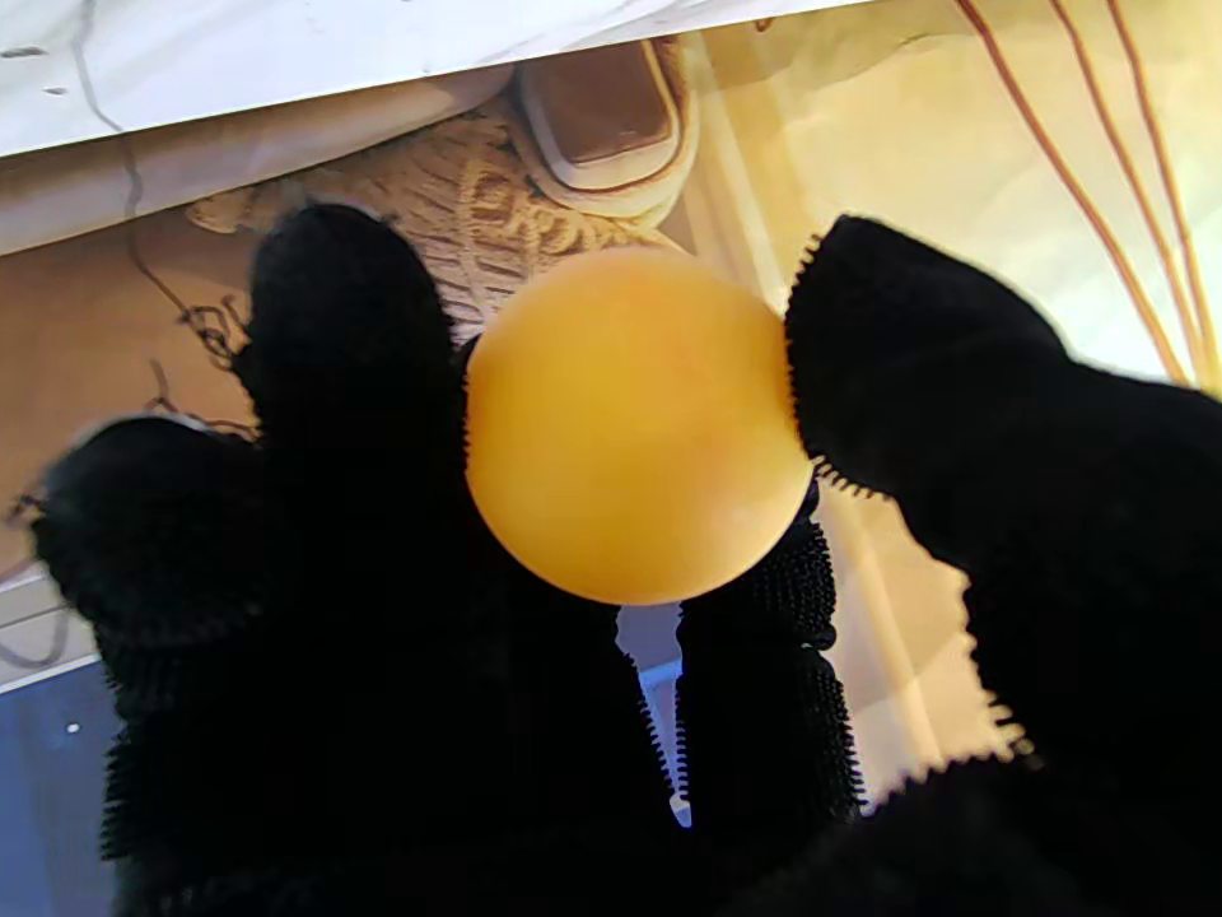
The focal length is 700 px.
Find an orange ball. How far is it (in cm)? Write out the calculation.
Pixel: (637, 469)
Opposite edges: (594, 254), (665, 601)
Span in the image = √((665 − 594)² + (601 − 254)²) = 354 px
Real span ≈ 4.9 cm
Distance from the camera = focal length × real span ÷ span in the image = 700 × 4.9 ÷ 354 = 9.7 cm
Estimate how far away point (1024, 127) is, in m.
0.544
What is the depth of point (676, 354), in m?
0.090
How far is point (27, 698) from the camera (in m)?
0.430
